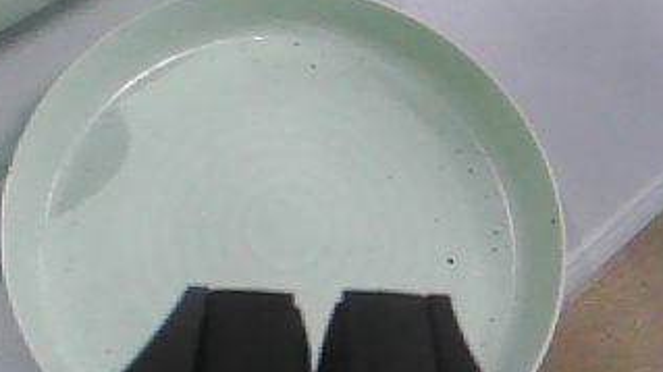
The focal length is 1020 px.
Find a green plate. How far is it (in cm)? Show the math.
Pixel: (287, 138)
Edge pixels: (4, 197), (555, 192)
Apparent span = sqrt((555 - 4)**2 + (197 - 192)**2) = 551 px
Actual span ~ 18.5 cm
Distance = focal length * actual span / apparent span = 1020 * 18.5 / 551 = 34.2 cm
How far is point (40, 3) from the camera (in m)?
0.35
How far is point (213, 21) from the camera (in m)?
0.38
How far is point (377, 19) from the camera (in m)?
0.38
